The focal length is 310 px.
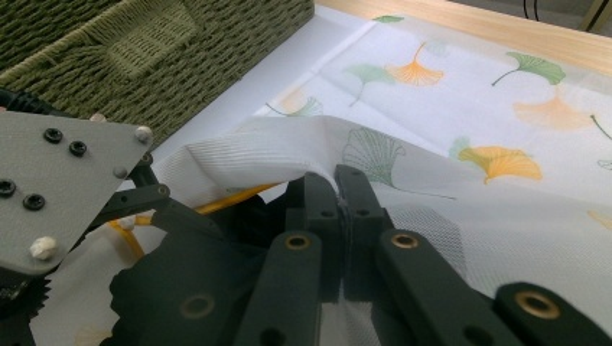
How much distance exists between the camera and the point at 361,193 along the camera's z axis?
91 mm

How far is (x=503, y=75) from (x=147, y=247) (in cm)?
33.9

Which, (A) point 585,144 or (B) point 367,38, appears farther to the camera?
(B) point 367,38

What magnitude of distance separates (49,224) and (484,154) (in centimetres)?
26.3

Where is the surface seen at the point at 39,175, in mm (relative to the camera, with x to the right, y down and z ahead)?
(-74, 1, 86)

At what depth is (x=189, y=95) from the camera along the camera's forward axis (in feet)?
1.051

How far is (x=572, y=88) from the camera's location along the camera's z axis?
25.9cm

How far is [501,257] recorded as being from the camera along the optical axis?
0.192 m

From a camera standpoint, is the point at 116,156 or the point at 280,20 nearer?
the point at 116,156

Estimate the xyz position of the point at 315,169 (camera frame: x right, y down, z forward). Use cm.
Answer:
(0.4, -0.1, 11.8)

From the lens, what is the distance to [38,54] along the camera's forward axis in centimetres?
22.2

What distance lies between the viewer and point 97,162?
100 mm

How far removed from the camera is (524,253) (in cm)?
19.3

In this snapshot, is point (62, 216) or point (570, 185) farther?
point (570, 185)

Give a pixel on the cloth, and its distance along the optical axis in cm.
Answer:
(464, 160), 24.3 cm

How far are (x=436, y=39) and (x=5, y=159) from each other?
350 mm

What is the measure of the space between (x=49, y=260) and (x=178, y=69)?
0.258 meters

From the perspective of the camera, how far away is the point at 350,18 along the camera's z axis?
374 mm
